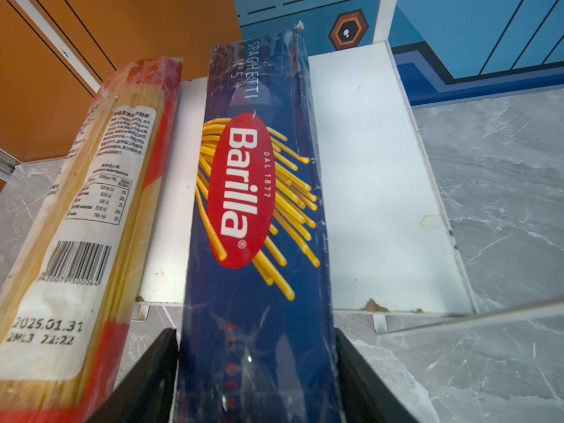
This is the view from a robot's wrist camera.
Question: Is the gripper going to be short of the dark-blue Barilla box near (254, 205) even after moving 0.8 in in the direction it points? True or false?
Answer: True.

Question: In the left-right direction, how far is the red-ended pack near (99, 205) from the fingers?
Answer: Left by 8.9 cm.

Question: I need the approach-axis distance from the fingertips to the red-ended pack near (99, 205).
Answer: About 6.4 cm.

